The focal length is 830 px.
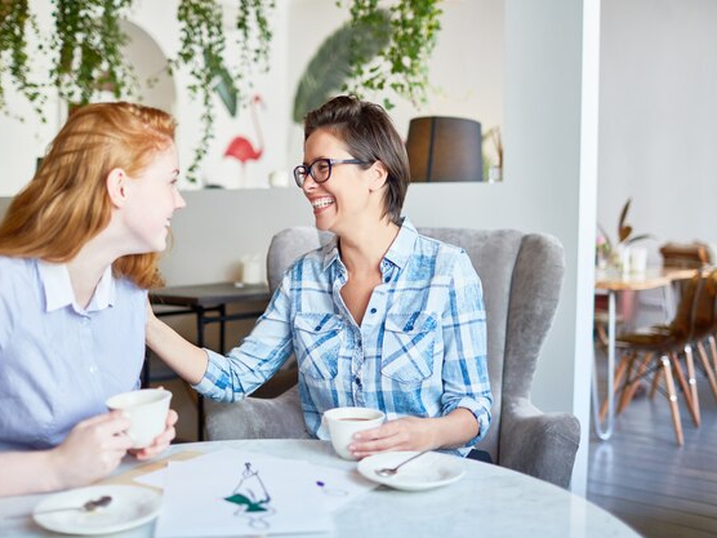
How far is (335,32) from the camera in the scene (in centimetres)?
388

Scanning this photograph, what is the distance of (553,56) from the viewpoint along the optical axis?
238 cm

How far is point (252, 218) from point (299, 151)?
17.7 inches

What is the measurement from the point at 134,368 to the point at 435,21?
6.36 feet

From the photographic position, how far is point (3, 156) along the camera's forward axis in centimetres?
527

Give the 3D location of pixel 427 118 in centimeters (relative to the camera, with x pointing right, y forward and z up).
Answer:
(23, 280, 51)

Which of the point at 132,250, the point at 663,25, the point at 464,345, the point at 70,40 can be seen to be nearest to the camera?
the point at 132,250

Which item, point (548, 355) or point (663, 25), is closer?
point (548, 355)

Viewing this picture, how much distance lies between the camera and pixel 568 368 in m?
2.39

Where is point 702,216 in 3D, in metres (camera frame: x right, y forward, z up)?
(3.01, 7.29, 0.46)

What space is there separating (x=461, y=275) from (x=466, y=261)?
6 cm

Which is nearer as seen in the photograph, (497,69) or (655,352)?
(497,69)

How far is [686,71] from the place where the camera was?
290 inches

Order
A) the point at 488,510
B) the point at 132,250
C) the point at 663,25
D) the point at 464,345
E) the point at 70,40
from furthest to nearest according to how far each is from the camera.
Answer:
the point at 663,25 → the point at 70,40 → the point at 464,345 → the point at 132,250 → the point at 488,510

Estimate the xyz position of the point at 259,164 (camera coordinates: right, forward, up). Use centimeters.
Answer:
(-69, 575, 73)

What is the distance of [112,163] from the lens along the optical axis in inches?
46.6

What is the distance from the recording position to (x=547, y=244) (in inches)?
80.4

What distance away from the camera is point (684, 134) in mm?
7353

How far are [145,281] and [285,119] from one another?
14.1 ft

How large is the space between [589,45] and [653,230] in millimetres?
5547

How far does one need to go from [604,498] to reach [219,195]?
1.95 metres

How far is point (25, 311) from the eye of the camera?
1.15 m

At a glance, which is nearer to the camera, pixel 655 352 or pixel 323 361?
pixel 323 361
